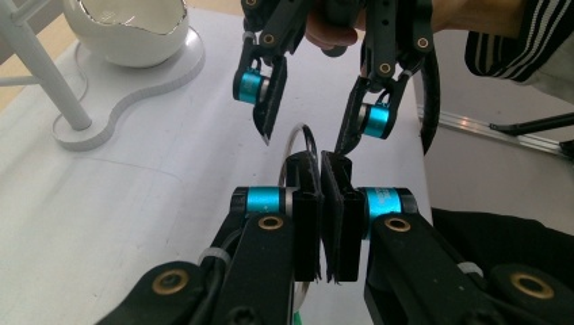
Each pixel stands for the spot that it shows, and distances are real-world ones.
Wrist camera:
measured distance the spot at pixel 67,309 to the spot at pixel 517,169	1529 millimeters
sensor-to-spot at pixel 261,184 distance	322 millimeters
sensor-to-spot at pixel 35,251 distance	261 millimeters
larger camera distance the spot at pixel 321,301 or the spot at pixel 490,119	The spot at pixel 490,119
